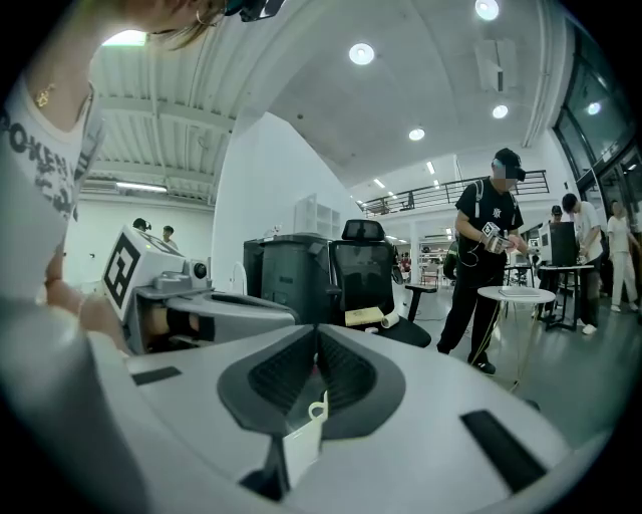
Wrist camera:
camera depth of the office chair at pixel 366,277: 111 centimetres
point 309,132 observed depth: 456 centimetres
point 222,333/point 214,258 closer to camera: point 222,333
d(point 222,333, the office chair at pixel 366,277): 111 centimetres
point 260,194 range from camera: 205 centimetres
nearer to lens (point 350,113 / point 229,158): point 229,158
